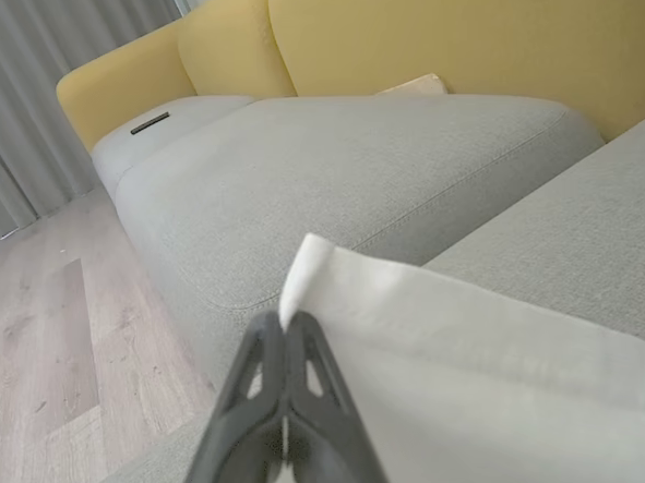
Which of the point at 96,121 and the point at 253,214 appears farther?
the point at 96,121

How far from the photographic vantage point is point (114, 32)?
332.2 cm

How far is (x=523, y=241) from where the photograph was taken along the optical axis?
0.394m

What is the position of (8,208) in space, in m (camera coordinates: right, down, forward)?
(-2.001, -0.214, 3.255)

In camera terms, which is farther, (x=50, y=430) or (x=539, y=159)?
(x=50, y=430)

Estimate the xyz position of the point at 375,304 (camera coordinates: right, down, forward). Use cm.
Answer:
(1.0, 1.2, 10.4)

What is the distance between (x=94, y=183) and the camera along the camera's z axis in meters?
3.458

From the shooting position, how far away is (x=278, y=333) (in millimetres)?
94

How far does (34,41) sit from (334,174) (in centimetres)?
319.2

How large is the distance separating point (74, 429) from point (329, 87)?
1.021 meters

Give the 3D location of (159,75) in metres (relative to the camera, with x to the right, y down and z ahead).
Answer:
(-0.798, -0.812, 2.612)

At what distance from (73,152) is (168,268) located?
9.845 feet

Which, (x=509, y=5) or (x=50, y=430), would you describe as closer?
(x=509, y=5)

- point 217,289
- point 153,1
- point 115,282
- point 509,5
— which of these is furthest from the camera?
point 153,1

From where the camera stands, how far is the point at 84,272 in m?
2.014

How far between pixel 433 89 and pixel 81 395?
101.3 centimetres

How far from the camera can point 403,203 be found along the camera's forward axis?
617 mm

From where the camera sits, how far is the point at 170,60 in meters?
2.612

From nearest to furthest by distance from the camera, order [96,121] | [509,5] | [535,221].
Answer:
[535,221]
[509,5]
[96,121]

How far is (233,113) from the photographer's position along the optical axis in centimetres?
146.7

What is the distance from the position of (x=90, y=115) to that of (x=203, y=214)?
2.083 m

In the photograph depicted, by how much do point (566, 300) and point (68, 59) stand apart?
3.573 meters

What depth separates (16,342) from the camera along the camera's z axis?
1623 mm
